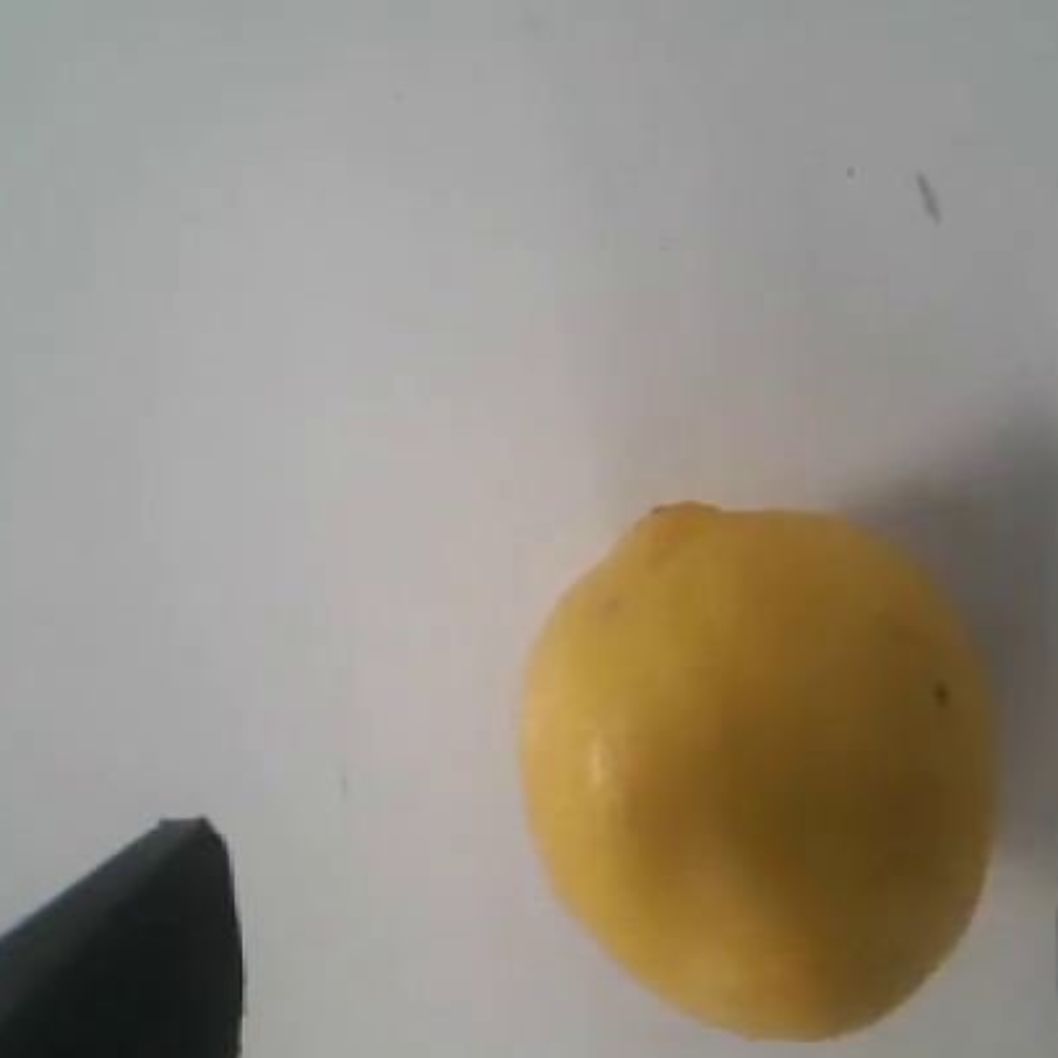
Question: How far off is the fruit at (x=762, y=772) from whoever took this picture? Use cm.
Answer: That's 13.4 cm.

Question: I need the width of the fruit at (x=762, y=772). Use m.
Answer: Just about 0.055 m.

